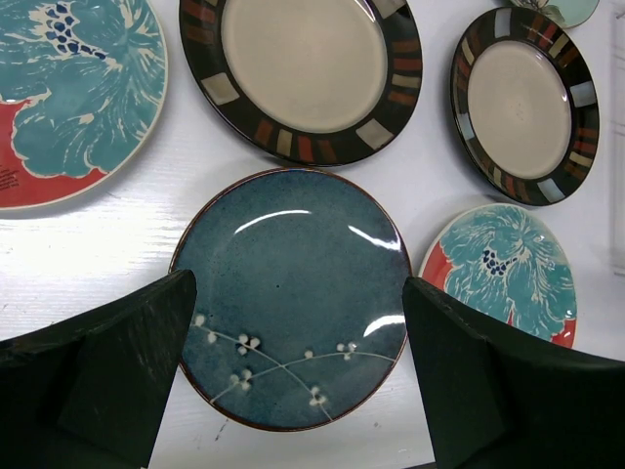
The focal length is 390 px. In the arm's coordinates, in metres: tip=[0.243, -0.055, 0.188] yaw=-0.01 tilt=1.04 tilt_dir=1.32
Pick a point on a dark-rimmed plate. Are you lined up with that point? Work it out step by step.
Dark-rimmed plate: at (520, 24)
Where the gripper would land, going straight down: (226, 280)
Offset right in the picture ~ 0.312 m
Offset up in the picture ~ 0.286 m
Picture right, in the arm's axes = (cos(yaw), sin(yaw)) = (cos(-0.01), sin(-0.01)) = (1.000, -0.010)
Picture up, in the arm's axes = (-sin(yaw), cos(yaw)) = (0.010, 1.000)
Move = offset right * picture right + offset up * picture up = 0.312 * (1.000, -0.010) + 0.286 * (0.010, 1.000) = (0.315, 0.283) m
New position = tip + move = (0.243, -0.055) + (0.315, 0.283) = (0.558, 0.228) m
Length of the move = sqrt(0.315**2 + 0.283**2) = 0.423 m
Lined up (within 0.02 m)? 0.423 >= 0.02, so no
